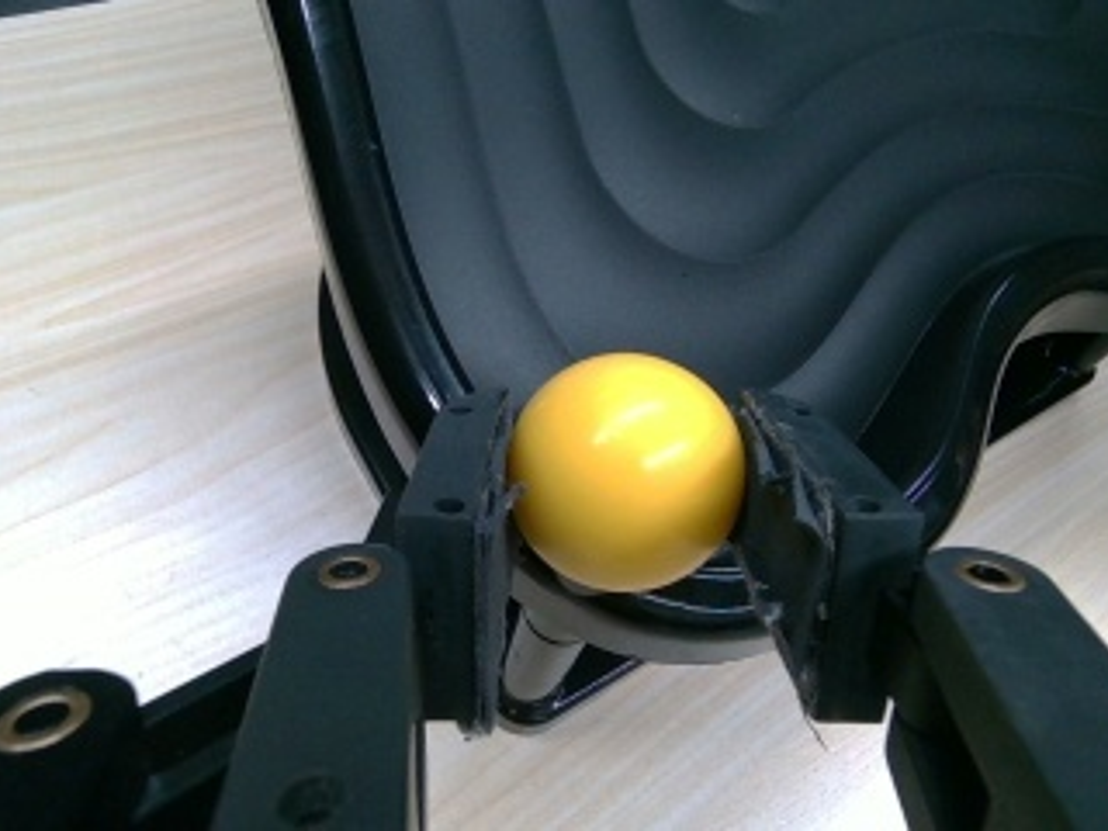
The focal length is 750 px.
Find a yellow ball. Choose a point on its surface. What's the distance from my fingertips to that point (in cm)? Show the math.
Where the fingertips would meet: pixel (620, 465), depth ≈ 11.4 cm
Yellow ball: pixel (624, 465), depth ≈ 9.1 cm
Ahead = object depth - fingertip depth = 9.1 - 11.4 = -2.3 cm
Right of the fingertips ≈ -0.1 cm
Down from the fingertips ≈ -0.1 cm
Distance = sqrt(ahead^2 + right^2 + down^2) = sqrt((-2.3)^2 + (-0.1)^2 + (-0.1)^2) = 2.3 cm
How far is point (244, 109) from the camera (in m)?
0.321
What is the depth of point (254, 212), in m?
0.291
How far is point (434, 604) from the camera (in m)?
0.075
